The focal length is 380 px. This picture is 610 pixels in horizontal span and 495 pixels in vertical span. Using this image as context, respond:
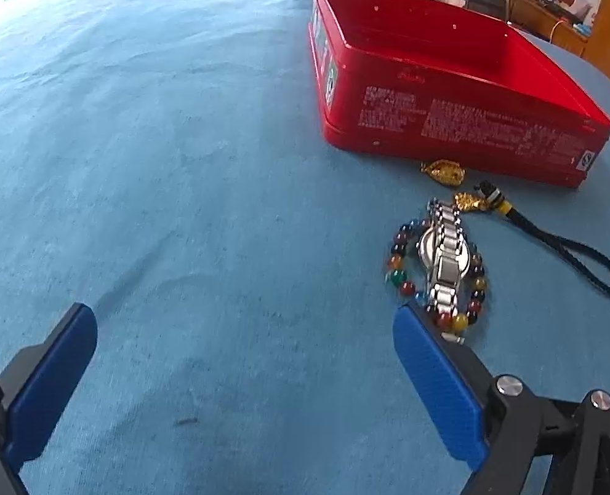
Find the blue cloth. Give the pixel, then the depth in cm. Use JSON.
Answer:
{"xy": [120, 172], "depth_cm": 19.5}

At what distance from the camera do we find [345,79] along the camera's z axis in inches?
8.20

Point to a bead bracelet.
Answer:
[397, 278]

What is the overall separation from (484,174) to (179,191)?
0.211 m

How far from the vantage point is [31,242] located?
15.4 cm

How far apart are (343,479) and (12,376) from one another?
0.375 feet

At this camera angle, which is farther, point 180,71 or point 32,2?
point 32,2

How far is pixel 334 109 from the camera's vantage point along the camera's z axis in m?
0.227

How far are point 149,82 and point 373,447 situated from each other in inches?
11.34

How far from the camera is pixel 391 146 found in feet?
0.774

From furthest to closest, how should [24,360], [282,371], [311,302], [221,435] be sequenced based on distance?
[311,302] → [282,371] → [221,435] → [24,360]

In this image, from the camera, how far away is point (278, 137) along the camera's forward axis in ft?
0.780

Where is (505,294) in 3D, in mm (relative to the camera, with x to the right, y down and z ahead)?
(112, 28, 189)

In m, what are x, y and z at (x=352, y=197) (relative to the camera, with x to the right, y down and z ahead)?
(0.027, -0.028, 0.215)

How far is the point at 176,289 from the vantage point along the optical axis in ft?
0.520

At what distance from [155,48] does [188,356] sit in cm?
29.6

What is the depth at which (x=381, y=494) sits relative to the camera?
0.393ft

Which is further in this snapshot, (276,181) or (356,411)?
(276,181)

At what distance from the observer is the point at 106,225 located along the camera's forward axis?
0.171 metres
